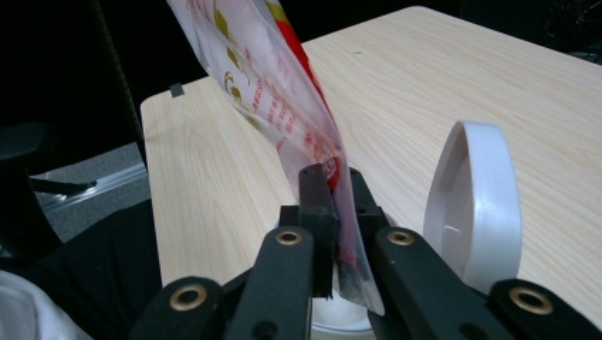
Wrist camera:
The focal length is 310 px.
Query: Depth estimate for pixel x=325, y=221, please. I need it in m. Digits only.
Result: 0.078
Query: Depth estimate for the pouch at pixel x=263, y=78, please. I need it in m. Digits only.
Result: 0.142
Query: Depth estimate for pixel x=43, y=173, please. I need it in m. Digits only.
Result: 1.372
